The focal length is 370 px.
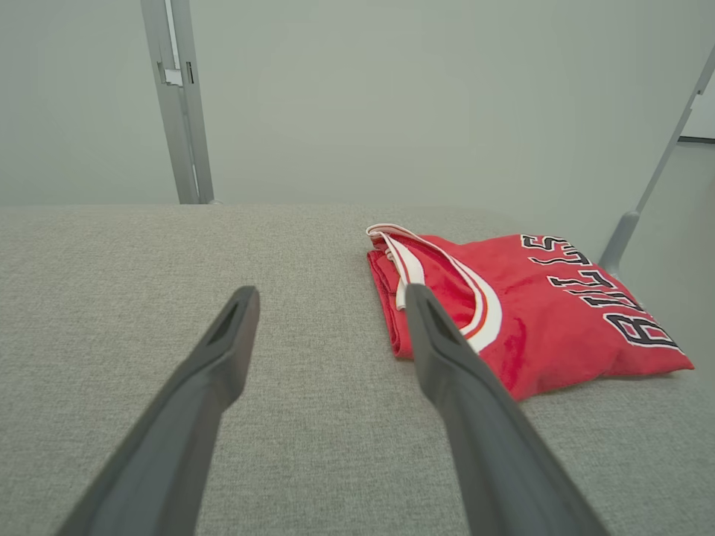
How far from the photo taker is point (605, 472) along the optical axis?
0.208 m

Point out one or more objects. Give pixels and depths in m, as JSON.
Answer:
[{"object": "folded red jersey", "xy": [556, 319], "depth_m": 0.263}]

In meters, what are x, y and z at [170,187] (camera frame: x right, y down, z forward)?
(-0.381, -0.164, 0.705)

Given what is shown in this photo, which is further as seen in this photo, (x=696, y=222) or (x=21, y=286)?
(x=696, y=222)

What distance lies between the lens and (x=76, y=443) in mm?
172

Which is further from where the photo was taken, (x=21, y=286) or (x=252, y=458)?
(x=21, y=286)

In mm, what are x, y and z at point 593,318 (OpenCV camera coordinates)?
(163, 36, 270)

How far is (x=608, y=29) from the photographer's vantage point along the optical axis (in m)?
0.668

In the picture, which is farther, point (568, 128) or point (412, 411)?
point (568, 128)

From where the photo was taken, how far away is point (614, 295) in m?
0.310

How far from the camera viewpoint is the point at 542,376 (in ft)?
0.760

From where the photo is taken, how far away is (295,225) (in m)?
0.398

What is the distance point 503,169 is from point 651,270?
1.176 metres

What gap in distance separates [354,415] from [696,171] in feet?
11.393

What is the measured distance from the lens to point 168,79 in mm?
603

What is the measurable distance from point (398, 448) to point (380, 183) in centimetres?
63.6

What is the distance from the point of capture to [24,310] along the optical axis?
0.236 metres

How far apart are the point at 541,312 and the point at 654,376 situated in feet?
0.312
